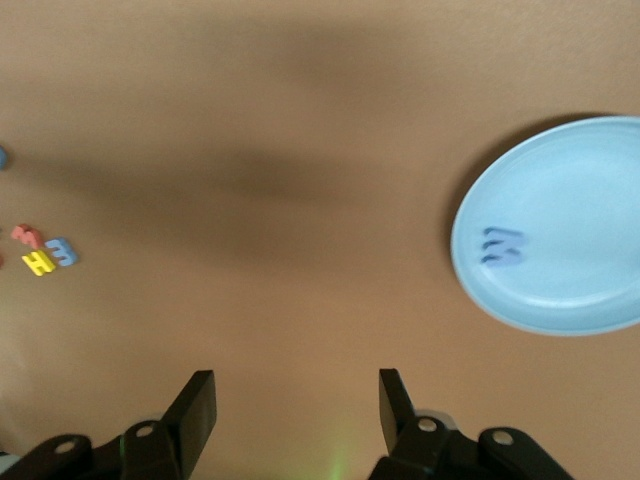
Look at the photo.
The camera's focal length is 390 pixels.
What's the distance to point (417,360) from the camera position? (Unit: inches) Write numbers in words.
Seventeen inches.
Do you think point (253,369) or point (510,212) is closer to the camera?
Point (510,212).
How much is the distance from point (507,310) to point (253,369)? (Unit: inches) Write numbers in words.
Thirteen inches.
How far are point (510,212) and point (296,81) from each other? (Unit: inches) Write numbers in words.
Eight inches.
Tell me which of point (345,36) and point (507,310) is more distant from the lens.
Point (507,310).
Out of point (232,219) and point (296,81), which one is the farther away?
Point (232,219).
